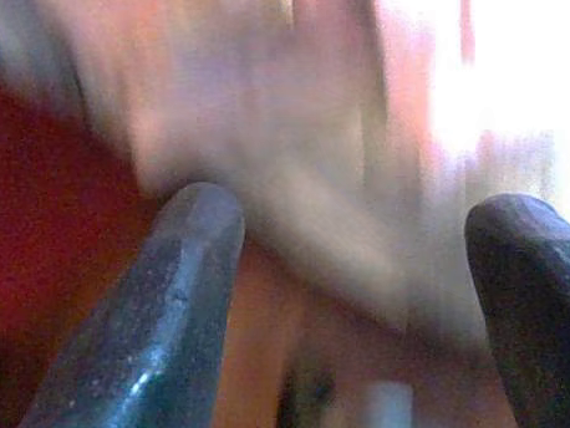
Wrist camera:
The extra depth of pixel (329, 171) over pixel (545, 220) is 0.283 m.
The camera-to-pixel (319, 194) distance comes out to 0.398 m.
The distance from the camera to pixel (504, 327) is 0.086 m.
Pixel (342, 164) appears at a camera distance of 0.352 m.
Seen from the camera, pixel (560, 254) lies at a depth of 0.071 m.
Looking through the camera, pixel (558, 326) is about 0.067 m away.
